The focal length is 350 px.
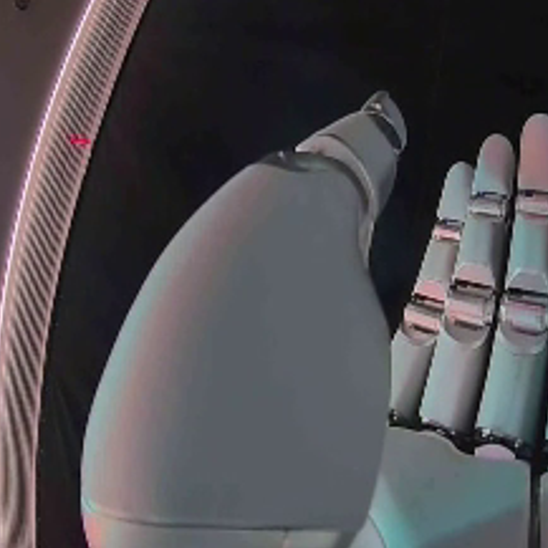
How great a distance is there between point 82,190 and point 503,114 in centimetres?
152.9

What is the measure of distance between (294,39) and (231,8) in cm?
34.5

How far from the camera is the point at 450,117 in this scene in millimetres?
563

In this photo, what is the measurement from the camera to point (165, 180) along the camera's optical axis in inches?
40.83

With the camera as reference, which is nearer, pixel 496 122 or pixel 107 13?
pixel 496 122

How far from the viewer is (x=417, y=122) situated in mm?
601

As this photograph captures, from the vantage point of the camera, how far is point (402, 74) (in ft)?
2.072

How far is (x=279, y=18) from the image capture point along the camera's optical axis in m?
0.870

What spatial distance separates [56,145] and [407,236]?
1408mm

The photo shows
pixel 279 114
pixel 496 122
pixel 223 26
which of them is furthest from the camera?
pixel 223 26

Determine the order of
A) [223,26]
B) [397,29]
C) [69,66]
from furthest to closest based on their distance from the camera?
1. [69,66]
2. [223,26]
3. [397,29]

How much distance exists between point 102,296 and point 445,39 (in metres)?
1.223

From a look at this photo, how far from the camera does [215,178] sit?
90.2cm

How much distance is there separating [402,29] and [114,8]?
53.27 inches

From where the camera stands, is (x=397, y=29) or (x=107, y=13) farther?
(x=107, y=13)

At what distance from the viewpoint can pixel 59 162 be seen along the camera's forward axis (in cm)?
129.1

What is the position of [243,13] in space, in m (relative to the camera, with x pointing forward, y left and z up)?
(0.967, 0.123, 0.653)

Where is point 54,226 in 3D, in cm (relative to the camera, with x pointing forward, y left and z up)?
(130.7, 93.4, 13.4)

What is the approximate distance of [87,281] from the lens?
4.080 feet

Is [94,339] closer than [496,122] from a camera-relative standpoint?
No

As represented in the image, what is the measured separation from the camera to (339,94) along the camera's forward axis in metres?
0.715

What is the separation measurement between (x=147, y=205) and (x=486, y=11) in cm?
104.0

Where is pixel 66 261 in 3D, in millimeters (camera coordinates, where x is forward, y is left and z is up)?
(1370, 902, 22)
